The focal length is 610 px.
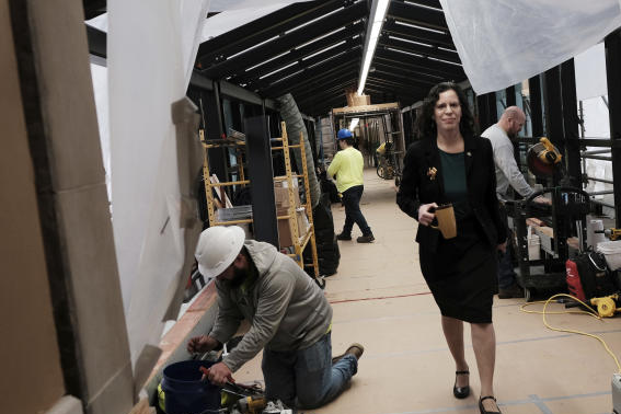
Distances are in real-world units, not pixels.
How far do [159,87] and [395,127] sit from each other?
19.0 metres

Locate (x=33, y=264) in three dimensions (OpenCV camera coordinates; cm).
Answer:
(-46, 10, 107)

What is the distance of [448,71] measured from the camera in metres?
13.0

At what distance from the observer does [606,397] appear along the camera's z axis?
3500 mm

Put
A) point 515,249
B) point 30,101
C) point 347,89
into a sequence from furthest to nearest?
point 347,89 > point 515,249 > point 30,101

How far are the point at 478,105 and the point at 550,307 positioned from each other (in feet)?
25.1

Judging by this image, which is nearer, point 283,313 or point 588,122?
point 283,313

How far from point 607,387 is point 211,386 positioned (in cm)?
240

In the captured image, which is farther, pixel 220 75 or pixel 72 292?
pixel 220 75

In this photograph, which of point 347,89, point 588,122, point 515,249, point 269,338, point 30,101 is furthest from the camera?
point 347,89

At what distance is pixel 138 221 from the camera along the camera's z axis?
4.34 feet

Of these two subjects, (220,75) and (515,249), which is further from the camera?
(220,75)

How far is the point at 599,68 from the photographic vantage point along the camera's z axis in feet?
19.5

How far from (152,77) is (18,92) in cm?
27

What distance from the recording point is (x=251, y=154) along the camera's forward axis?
5594mm

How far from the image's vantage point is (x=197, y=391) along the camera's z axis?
11.4 ft

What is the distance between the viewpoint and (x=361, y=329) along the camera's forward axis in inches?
215

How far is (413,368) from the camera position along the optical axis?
4348mm

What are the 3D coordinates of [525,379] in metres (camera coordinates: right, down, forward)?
(1.42, 1.14, 3.90)

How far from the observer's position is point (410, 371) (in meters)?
4.29

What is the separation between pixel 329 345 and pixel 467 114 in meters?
1.71

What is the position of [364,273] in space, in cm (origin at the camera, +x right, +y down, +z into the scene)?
(69, 84, 766)

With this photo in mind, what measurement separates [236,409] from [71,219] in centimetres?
239
